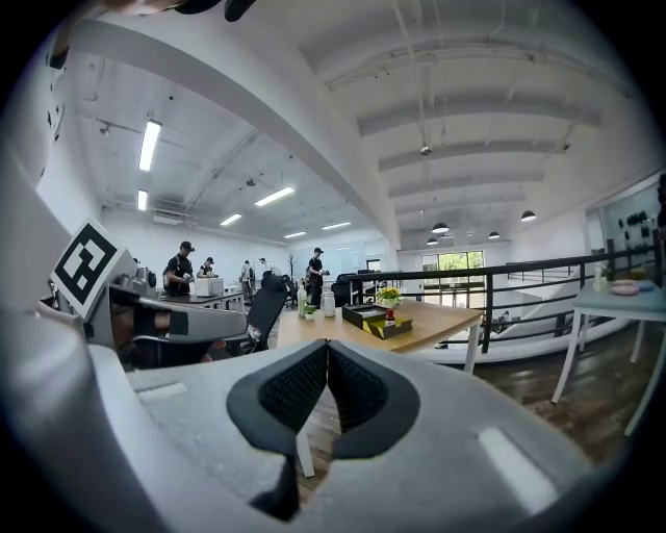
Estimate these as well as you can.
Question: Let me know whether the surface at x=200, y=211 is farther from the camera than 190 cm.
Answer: Yes

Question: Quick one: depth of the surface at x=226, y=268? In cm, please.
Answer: 528.5 cm

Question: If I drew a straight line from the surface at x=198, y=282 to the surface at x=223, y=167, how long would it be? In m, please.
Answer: 2.470 m

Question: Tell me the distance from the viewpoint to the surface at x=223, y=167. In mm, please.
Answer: 2605 mm

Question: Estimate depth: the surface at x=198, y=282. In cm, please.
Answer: 182.7 cm

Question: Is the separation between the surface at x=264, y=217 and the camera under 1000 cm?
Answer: Yes

